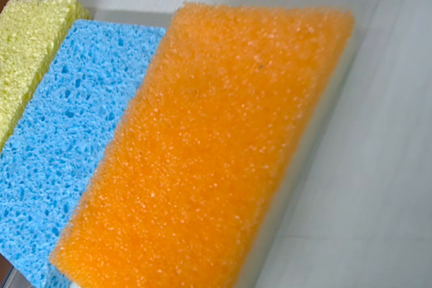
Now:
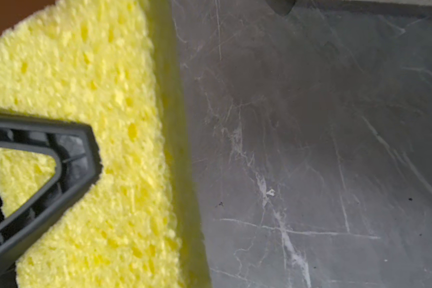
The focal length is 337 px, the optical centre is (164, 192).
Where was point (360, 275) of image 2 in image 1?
out of view
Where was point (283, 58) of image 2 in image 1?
out of view
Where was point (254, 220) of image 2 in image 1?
out of view
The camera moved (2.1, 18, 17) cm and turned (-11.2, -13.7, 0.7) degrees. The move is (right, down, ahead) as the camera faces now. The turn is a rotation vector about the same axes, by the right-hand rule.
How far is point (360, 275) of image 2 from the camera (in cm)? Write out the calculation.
Same point in image 1: out of view, so can't triangulate
Depth by eye ≈ 24.9 cm
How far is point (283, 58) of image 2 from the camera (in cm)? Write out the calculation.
Same point in image 1: out of view, so can't triangulate
Depth by eye ≈ 32.3 cm
